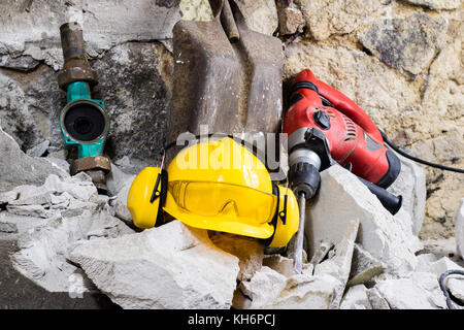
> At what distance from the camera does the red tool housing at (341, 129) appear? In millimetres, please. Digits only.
1556
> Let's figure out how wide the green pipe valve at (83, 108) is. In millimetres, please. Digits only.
94
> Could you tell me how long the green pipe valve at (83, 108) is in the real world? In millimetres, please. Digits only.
348
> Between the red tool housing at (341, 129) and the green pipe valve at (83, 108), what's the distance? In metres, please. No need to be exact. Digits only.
0.57
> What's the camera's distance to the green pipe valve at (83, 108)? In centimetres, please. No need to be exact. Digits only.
147
